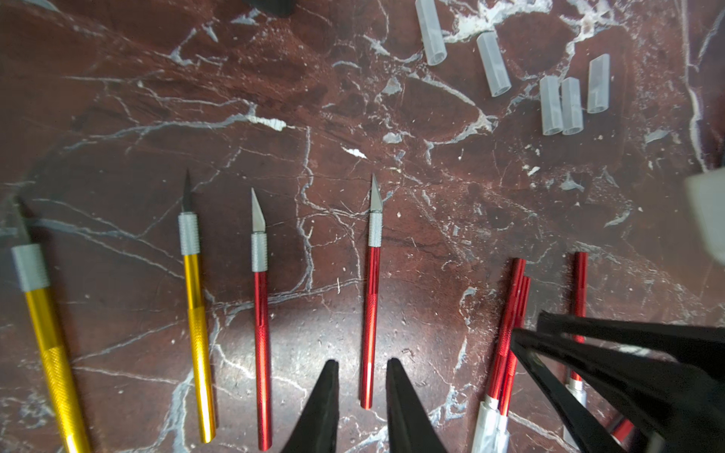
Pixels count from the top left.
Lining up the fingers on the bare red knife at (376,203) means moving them zero inches right and one inch up.
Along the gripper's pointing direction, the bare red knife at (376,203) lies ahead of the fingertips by three inches.
